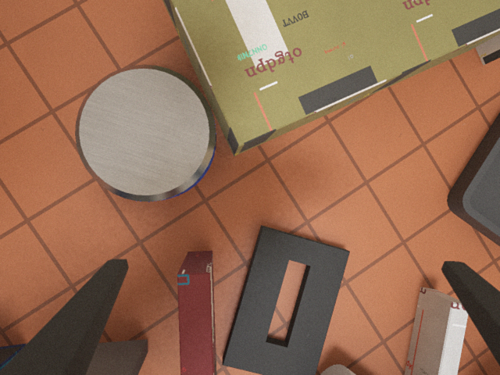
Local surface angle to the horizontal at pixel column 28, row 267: 0°
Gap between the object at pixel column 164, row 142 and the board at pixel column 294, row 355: 54mm
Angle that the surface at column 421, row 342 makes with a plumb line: 0°
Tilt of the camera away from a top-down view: 5°
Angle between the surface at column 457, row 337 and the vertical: 90°
